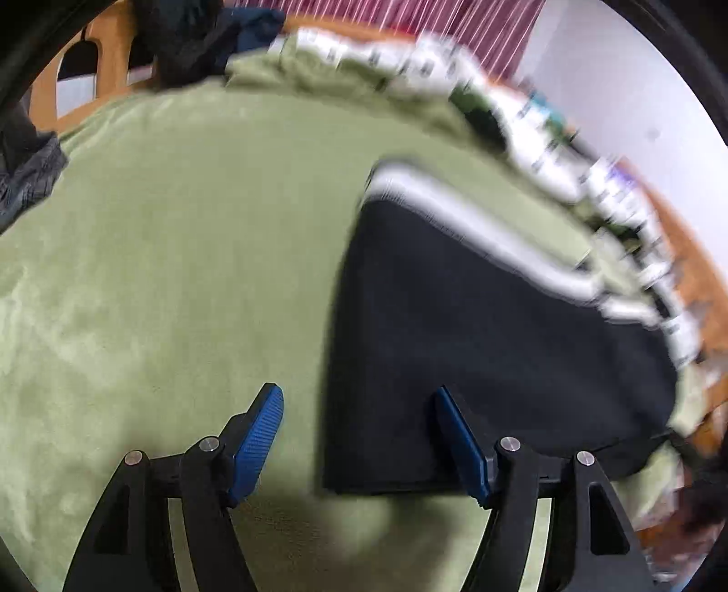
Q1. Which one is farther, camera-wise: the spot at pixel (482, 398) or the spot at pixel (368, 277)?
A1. the spot at pixel (368, 277)

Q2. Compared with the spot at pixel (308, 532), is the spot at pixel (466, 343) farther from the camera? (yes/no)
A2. yes

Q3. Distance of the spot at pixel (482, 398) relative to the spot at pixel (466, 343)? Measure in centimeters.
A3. 3.5 centimetres

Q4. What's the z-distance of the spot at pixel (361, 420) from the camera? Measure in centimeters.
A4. 11.6 centimetres

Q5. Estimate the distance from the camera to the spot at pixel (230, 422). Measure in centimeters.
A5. 8.4 centimetres

